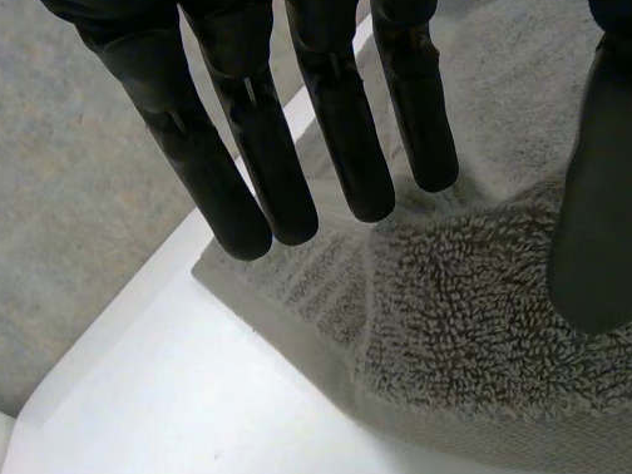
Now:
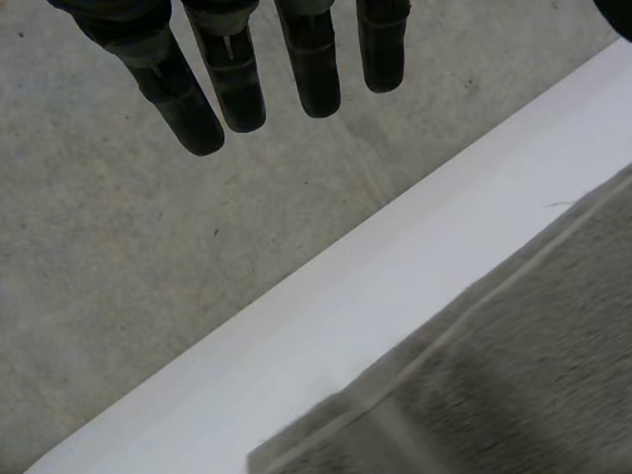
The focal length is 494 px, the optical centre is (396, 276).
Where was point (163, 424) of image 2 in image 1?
[146, 318]
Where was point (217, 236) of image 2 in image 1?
[149, 131]
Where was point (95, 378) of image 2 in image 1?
[67, 300]
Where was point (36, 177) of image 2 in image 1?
out of view
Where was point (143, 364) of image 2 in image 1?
[112, 277]
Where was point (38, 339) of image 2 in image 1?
out of view
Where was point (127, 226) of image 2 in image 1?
[47, 136]
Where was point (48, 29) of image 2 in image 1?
out of view
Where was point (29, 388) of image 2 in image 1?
[2, 322]
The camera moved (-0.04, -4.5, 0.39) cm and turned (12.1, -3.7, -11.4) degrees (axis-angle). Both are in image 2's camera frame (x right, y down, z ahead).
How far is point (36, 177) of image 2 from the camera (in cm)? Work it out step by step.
Match in image 1: out of view, so can't triangulate
Estimated depth ~ 53.1 cm
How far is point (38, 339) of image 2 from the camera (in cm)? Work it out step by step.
Match in image 1: out of view, so can't triangulate
Estimated depth ~ 55.3 cm
